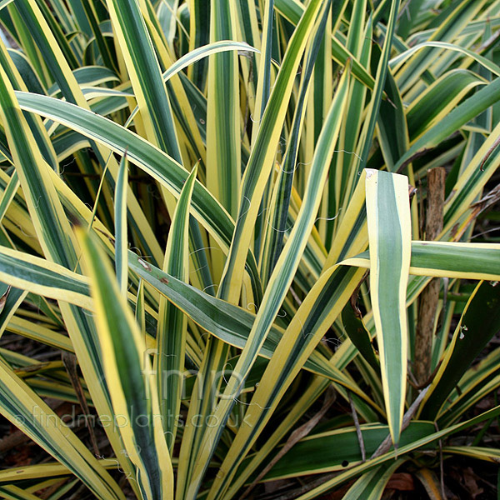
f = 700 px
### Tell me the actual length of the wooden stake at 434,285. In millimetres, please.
about 290 mm

